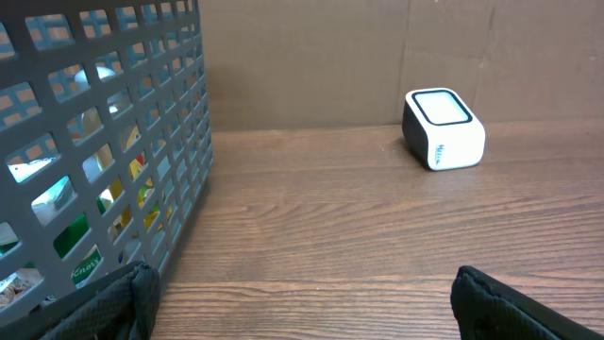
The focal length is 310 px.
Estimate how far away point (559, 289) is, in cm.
27.6
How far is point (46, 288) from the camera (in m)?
0.136
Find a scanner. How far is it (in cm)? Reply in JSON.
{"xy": [442, 127], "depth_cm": 44.1}
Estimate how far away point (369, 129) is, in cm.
60.3
